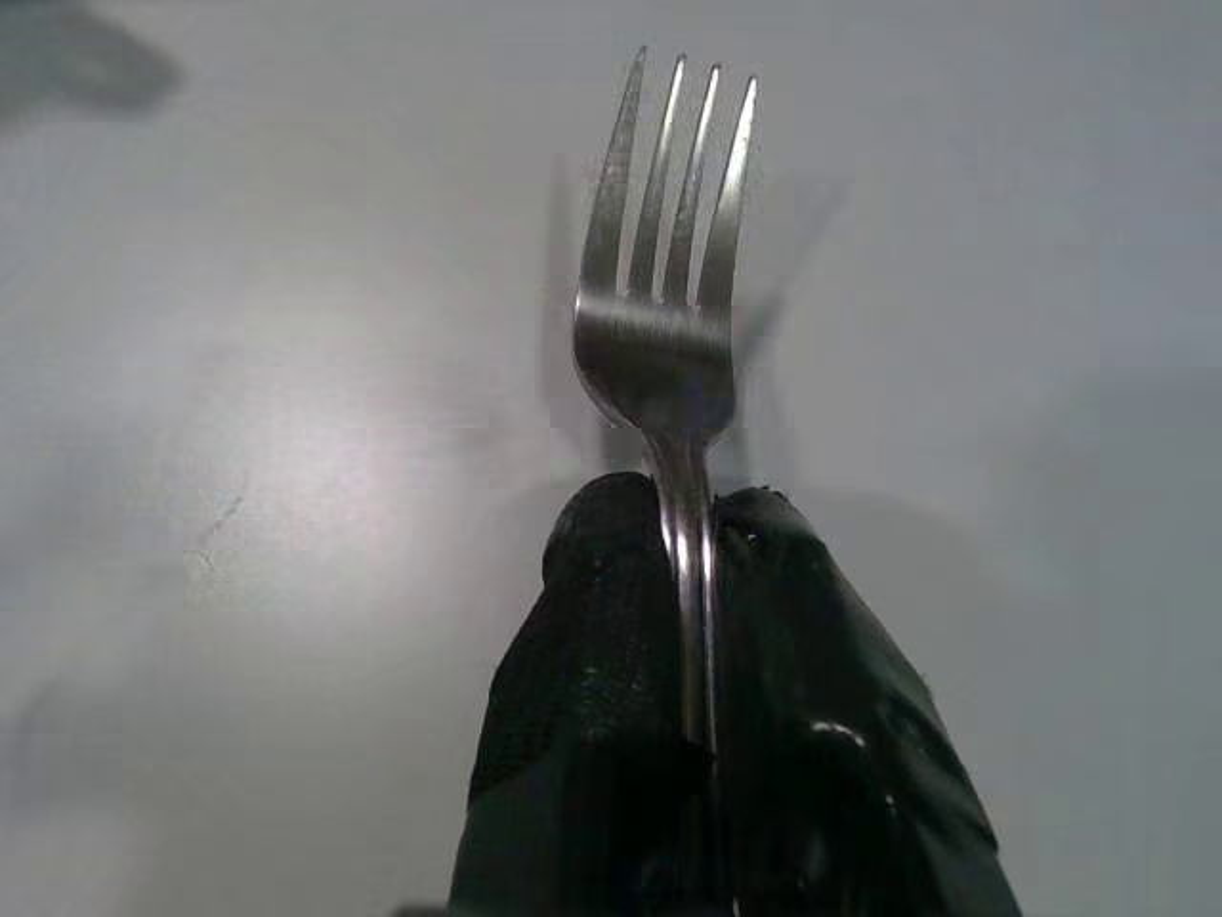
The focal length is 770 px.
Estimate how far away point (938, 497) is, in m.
0.121
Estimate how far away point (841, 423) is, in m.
0.125
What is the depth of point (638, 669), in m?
0.066
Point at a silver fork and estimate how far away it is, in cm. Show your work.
Location: (655, 363)
Endpoints: (592, 396), (733, 405)
Apparent span = √((733 - 592)² + (405 - 396)²) = 141 px
Actual span ≈ 1.9 cm
Distance from the camera = focal length × actual span / apparent span = 770 × 1.9 / 141 = 10.4 cm
